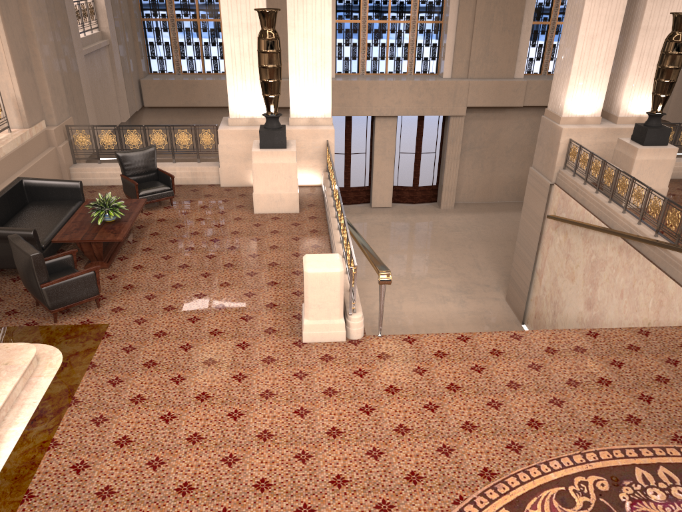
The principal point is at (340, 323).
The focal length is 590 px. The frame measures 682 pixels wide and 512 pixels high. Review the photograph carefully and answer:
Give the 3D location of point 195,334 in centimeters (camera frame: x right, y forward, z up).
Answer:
(-152, 611, -11)

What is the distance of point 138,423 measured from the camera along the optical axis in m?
4.91

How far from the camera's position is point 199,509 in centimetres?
415

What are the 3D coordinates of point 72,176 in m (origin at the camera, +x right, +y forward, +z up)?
(-4.59, 10.05, 2.52)

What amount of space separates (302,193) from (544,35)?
10.8 m

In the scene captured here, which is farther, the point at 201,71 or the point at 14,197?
the point at 201,71

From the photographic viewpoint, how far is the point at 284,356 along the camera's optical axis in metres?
5.79

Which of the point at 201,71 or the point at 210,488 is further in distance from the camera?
the point at 201,71

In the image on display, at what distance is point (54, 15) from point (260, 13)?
4.52m

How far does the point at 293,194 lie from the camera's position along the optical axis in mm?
8991

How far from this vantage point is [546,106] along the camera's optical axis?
17099mm

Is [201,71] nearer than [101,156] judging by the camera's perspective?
No

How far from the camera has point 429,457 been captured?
15.2 feet

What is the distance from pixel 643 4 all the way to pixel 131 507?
34.8ft

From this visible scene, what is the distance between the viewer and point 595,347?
601 cm

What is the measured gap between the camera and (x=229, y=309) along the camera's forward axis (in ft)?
21.6

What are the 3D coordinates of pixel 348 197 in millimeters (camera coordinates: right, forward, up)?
(233, 17874, 3827)

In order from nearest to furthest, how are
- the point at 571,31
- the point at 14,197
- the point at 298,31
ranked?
the point at 14,197, the point at 298,31, the point at 571,31

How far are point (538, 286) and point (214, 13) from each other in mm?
11146

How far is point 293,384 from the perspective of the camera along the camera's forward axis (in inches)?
213

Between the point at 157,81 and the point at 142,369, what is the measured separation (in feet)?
40.4

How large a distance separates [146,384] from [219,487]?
4.98 feet

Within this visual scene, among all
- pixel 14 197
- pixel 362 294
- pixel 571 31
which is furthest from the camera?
pixel 362 294
